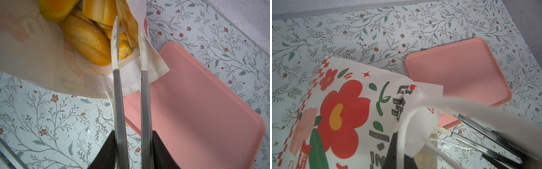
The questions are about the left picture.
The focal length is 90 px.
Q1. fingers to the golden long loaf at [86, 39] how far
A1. 17.3 centimetres.

